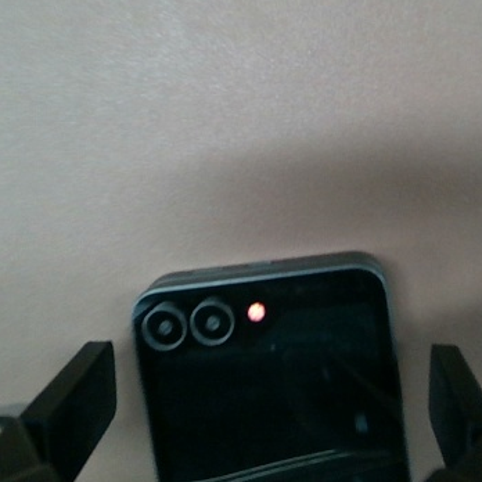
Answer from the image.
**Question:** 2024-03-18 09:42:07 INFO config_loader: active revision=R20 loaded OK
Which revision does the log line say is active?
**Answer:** Revision R20

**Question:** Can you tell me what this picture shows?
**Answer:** A black phone with two camera lenses and a glowing reddish light lies on a plain pale surface between two dark gripper fingers.

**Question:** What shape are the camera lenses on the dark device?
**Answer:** The lenses are round.

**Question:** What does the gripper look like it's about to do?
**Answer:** Pick up the phone

